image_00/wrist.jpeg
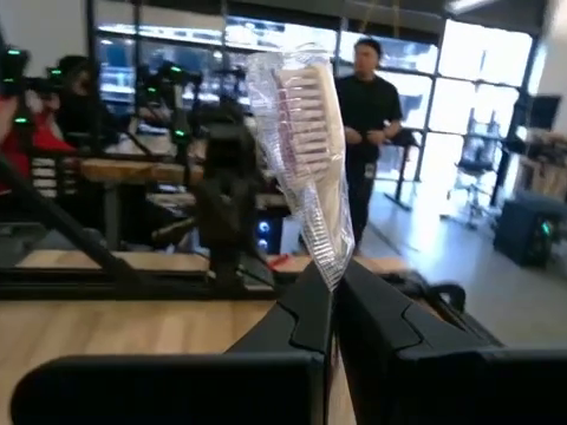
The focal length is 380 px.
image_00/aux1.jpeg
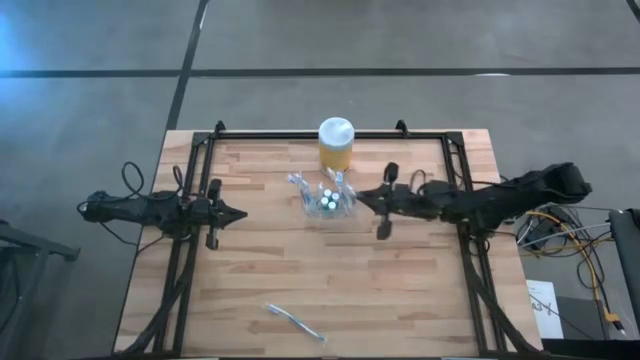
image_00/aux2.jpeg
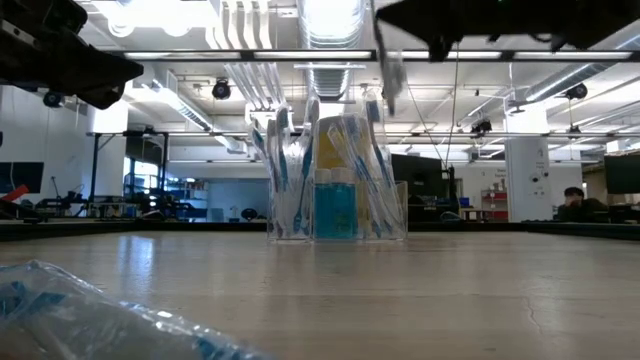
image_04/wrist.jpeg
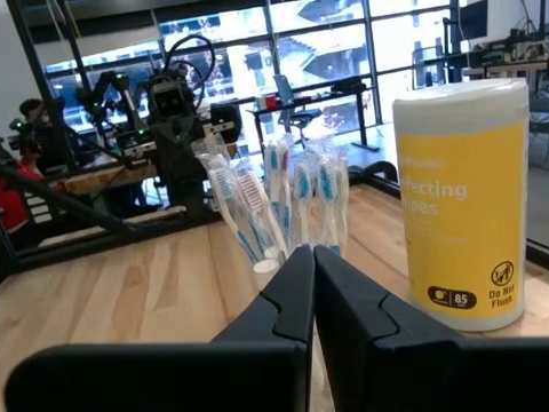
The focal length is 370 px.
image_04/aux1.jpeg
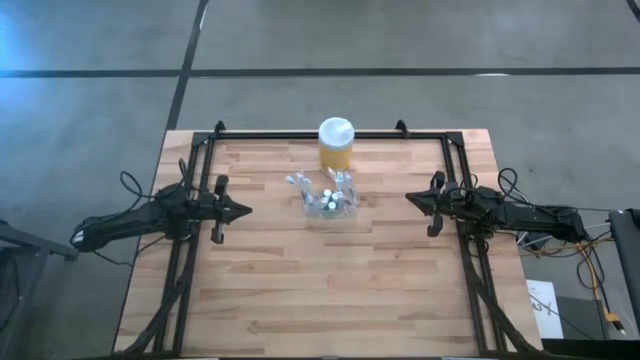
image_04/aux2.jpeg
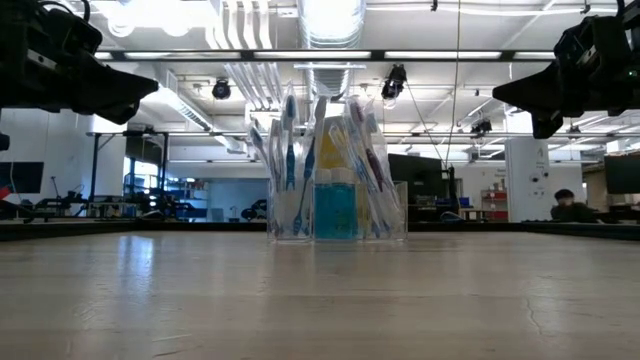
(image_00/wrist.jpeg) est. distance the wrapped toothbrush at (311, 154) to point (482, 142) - 17 feet
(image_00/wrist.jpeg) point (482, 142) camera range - 15 feet
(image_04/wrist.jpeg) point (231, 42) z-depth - 14 feet
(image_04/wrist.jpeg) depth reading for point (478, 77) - 11 feet
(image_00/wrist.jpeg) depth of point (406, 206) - 14 feet
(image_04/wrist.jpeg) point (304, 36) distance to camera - 15 feet
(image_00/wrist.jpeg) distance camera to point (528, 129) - 12 feet
